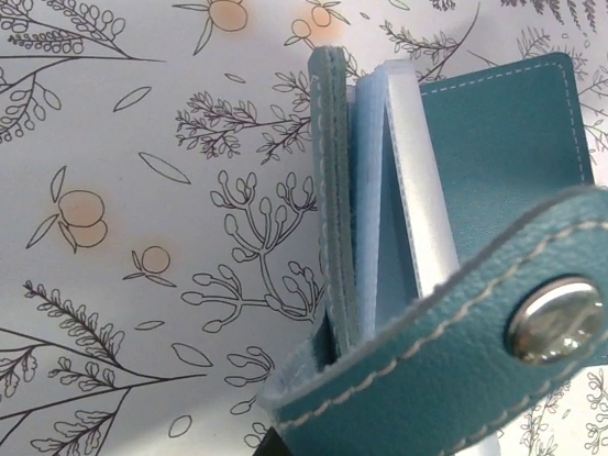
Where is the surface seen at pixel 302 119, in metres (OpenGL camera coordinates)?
(0.000, 0.032, -0.142)

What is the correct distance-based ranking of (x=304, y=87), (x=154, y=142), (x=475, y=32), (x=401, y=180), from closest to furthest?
(x=401, y=180) < (x=154, y=142) < (x=304, y=87) < (x=475, y=32)

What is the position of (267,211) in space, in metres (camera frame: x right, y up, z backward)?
(-0.010, 0.005, -0.135)

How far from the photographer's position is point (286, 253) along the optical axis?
0.447ft

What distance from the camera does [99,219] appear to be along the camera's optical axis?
116 millimetres

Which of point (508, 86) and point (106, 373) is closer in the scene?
point (106, 373)

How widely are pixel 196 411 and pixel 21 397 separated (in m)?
0.038

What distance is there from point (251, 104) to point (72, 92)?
0.044 metres

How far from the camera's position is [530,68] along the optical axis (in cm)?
14.2

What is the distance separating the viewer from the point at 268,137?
0.448 feet

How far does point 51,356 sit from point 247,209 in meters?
0.058

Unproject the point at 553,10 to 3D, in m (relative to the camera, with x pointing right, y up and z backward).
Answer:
(0.111, 0.096, -0.202)

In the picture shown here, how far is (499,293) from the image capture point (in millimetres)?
48

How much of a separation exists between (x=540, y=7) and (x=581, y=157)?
0.306 ft

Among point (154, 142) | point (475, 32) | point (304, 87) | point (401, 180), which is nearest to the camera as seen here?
point (401, 180)

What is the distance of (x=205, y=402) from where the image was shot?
0.123m

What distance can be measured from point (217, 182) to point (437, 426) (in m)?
0.090

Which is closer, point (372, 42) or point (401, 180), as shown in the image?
point (401, 180)

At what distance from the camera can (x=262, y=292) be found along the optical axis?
0.132 m

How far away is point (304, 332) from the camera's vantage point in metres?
0.137

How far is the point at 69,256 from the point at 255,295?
1.81 inches

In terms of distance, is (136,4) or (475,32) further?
(475,32)

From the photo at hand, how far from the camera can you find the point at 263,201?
134mm
